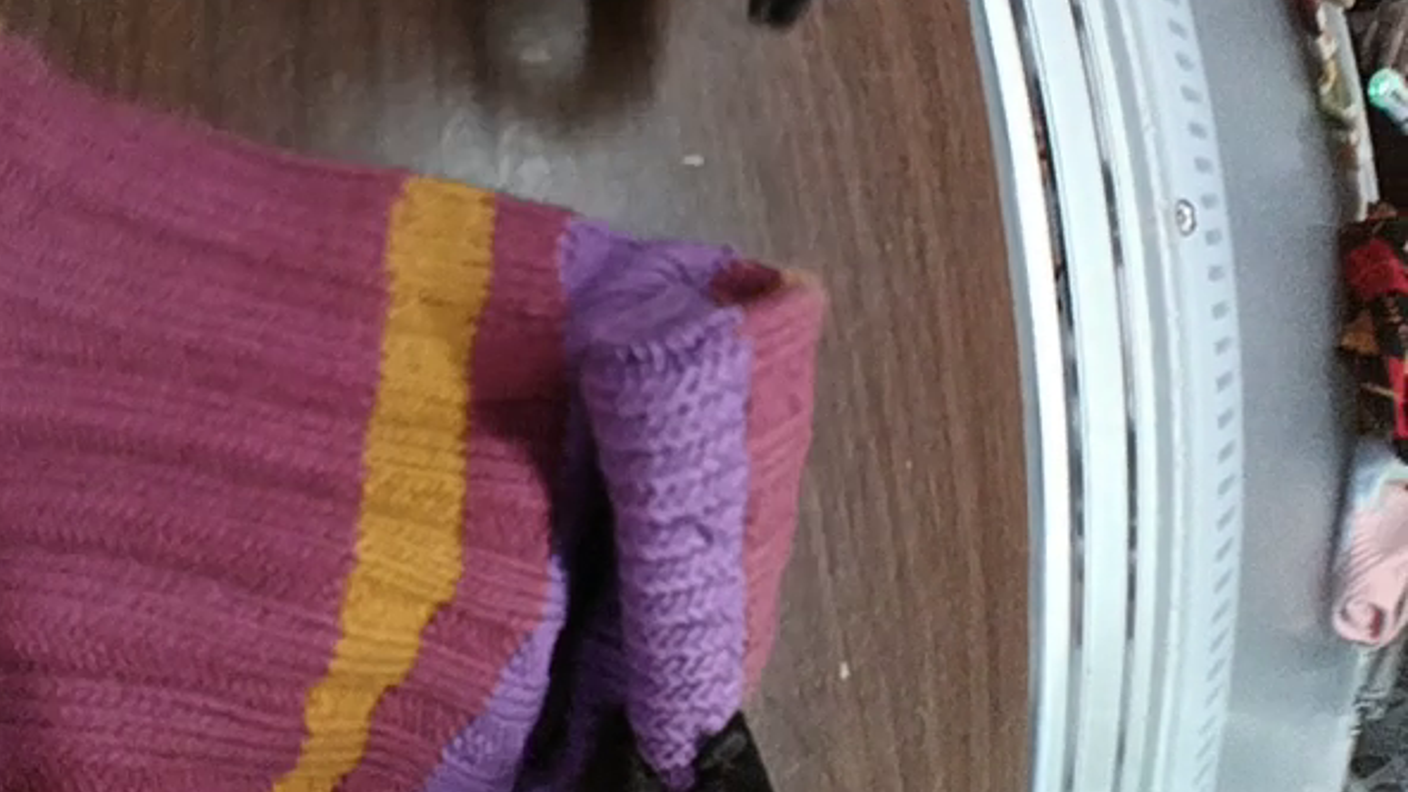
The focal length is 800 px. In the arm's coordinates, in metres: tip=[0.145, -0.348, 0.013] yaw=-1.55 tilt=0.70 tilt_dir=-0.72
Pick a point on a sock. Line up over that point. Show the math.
Sock: at (305, 474)
Going straight down, the gripper lands at: (635, 717)
Gap right in the image ≈ -0.043 m
Gap up in the image ≈ 0.037 m
Image right, in the arm's axes = (cos(yaw), sin(yaw)) = (cos(-1.55), sin(-1.55)) = (0.021, -1.000)
Image up, in the arm's axes = (-sin(yaw), cos(yaw)) = (1.000, 0.021)
Move = gap right * image right + gap up * image up = -0.043 * (0.021, -1.000) + 0.037 * (1.000, 0.021) = (0.036, 0.044) m
Goal = tip + move = (0.145, -0.348) + (0.036, 0.044) = (0.181, -0.304) m
Distance to move = sqrt(0.036^2 + 0.044^2) = 0.057 m
Lined up before the move (within 0.02 m)? 0.057 >= 0.02, so no
